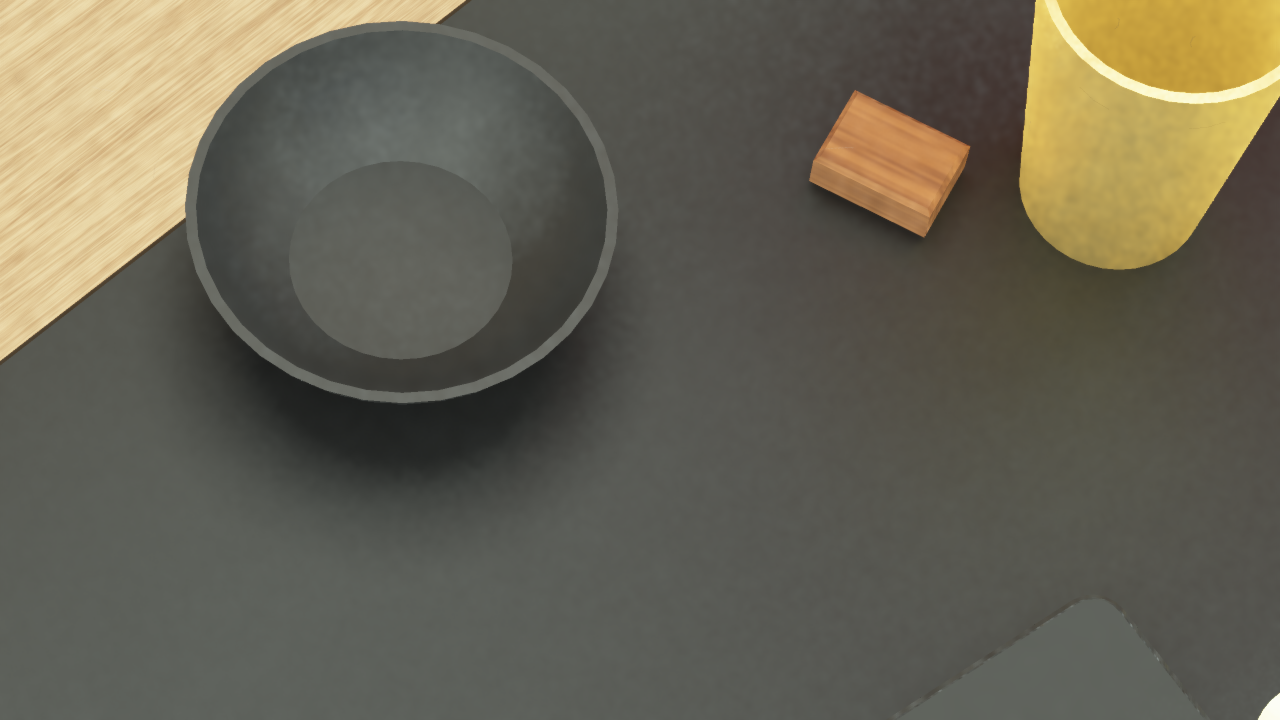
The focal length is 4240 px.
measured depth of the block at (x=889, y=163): 1182 mm
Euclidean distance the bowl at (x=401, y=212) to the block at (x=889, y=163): 137 mm
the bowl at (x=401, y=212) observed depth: 1178 mm
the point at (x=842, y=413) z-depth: 1164 mm
